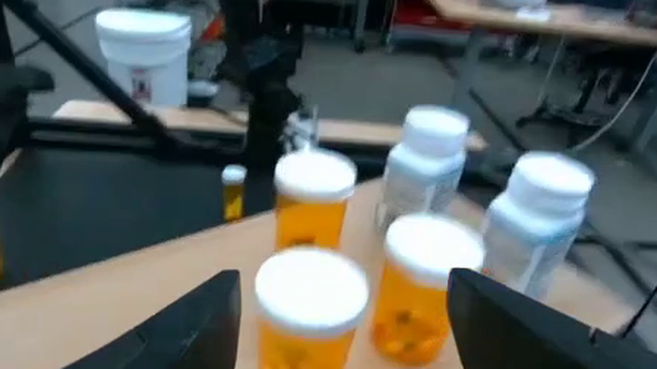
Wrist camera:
Between the spot at x=442, y=245 and the bottles @ x=308, y=328, the one that lies farther from the camera is the spot at x=442, y=245.
Of the two, the spot at x=246, y=308 and the spot at x=205, y=315, the one nearest the camera is the spot at x=205, y=315.
Looking at the spot at x=442, y=54 and the spot at x=72, y=166, the camera sits closer to the spot at x=72, y=166.
Measured point to point, the spot at x=574, y=202 and the bottles @ x=308, y=328 are 6.3 inches apart.
Relative to the spot at x=574, y=202, the spot at x=410, y=106 is further back by 114.0 inches.
The vector from the spot at x=72, y=166 to the spot at x=410, y=106 has a length of 106.5 inches.
